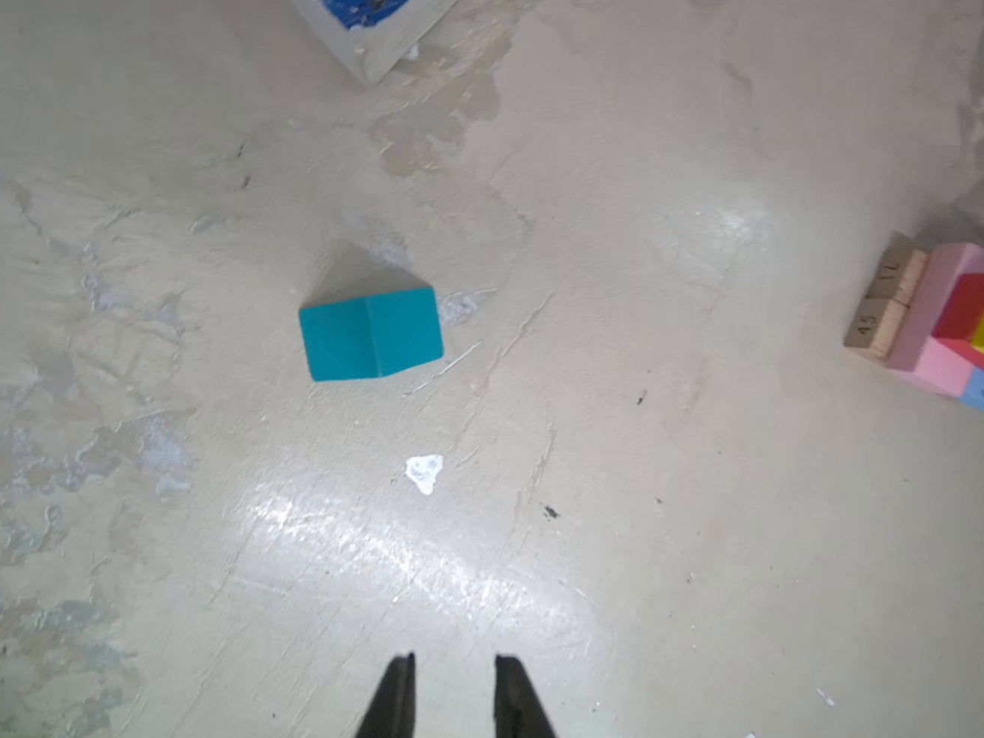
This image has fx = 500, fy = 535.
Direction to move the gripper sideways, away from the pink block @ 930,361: left.
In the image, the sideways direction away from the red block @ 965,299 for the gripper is left.
